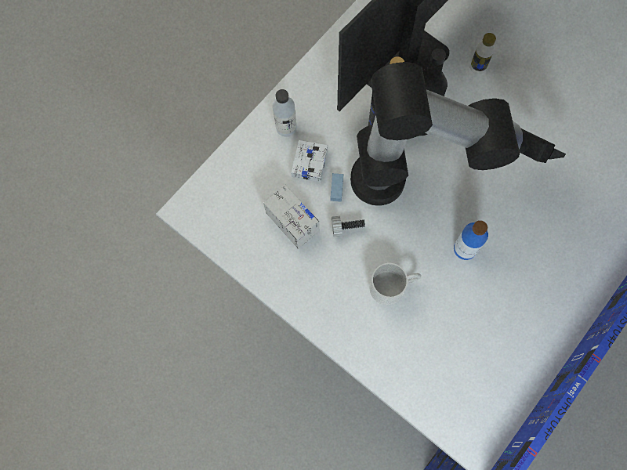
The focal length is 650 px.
Operator: Tell me the distance from the camera to the bottle at (471, 240). In m, please. Just the number.
Robot: 1.42
Operator: Depth to the monitor at (383, 41), please. In m, please. Just the number.
Robot: 1.48
Operator: Which is farther out, the spot at (348, 41) or the spot at (404, 205)?
Robot: spot at (404, 205)
